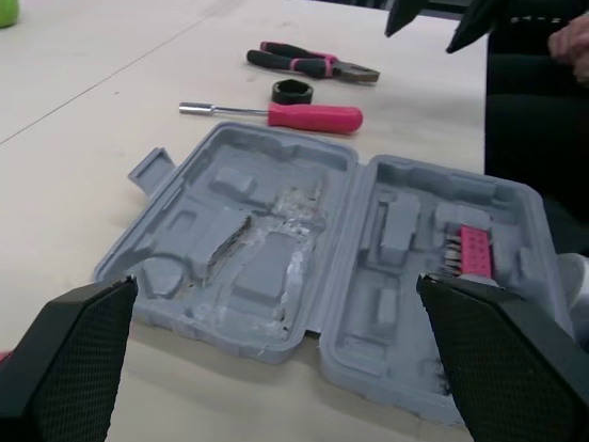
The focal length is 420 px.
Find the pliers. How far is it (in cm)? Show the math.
Position in the image: (274, 56)
Edges: (250, 50), (379, 76)
Size in pixels = sqrt((379 - 250)**2 + (76 - 50)**2) = 132 px
True size ~ 15.4 cm
Depth = focal length * true size / size in pixels = 420 * 15.4 / 132 = 49.0 cm
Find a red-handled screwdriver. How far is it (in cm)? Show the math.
Position in the image: (303, 116)
Edges: (179, 110), (362, 121)
Size in pixels = sqrt((362 - 179)**2 + (121 - 110)**2) = 183 px
True size ~ 17.3 cm
Depth = focal length * true size / size in pixels = 420 * 17.3 / 183 = 39.7 cm
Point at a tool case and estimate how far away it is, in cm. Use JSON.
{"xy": [267, 241], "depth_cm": 26.7}
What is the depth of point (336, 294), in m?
0.225
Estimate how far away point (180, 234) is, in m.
0.266
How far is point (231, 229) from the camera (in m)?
0.265
